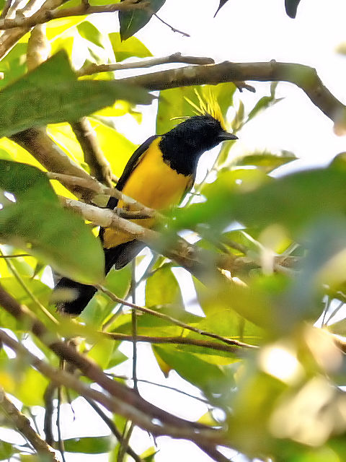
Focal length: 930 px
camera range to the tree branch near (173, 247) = 0.601m
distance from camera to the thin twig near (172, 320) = 0.640m
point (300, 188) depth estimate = 0.407m
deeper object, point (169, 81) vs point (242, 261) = Point (169, 81)
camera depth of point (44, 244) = 0.538m
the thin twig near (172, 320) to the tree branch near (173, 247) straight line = 0.064m
